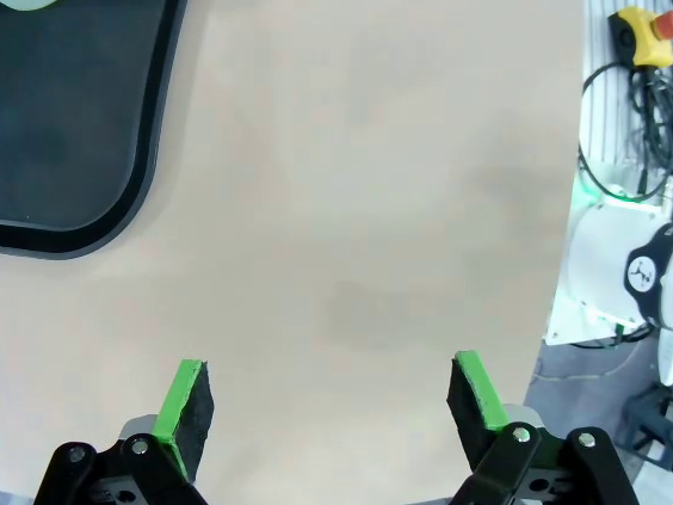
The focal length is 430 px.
Question: From the camera's point of view, is the yellow stop button located at [648, 32] more than 0.2 meters away?
Answer: Yes.

Question: How far off is the spot at [47, 357] from whoever took this picture?
Answer: 0.224 meters.

Question: How far back from the lens is the spot at [661, 227]?
Answer: 0.377 meters.

Question: Camera distance of the spot at [433, 28]?
Answer: 0.252 meters.

